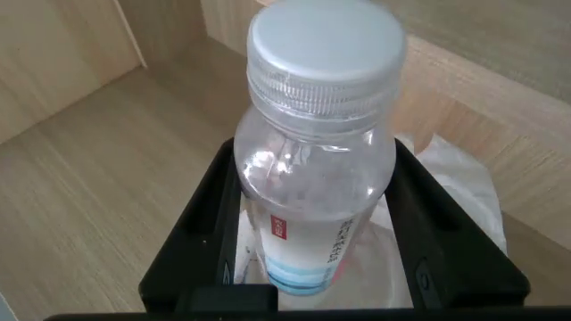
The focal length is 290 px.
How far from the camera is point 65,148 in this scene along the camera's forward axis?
1.308ft

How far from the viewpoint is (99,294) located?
0.978 feet

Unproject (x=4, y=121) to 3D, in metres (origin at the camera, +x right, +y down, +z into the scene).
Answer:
(-0.388, -0.052, 0.396)

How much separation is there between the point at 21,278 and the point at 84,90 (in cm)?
27.7

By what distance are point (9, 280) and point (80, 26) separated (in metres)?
0.330

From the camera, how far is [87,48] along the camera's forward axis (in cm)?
42.3

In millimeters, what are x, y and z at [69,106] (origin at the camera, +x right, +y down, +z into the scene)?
(-333, -82, 443)

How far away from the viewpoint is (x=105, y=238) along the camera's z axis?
329 millimetres

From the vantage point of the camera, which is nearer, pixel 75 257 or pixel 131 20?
pixel 75 257

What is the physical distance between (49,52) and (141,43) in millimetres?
124

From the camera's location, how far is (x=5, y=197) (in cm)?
35.7

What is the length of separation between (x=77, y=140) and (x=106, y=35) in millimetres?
162

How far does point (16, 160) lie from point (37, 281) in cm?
18.1

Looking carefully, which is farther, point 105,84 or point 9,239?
point 105,84

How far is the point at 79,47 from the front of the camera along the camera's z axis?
416mm

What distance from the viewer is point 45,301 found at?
0.296m

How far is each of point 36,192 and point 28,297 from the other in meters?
0.129

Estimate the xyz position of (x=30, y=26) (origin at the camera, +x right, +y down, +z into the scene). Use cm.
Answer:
(-32.1, -16.9, 36.2)

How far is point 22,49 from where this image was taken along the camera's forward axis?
36.9cm

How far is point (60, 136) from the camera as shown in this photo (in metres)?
0.410
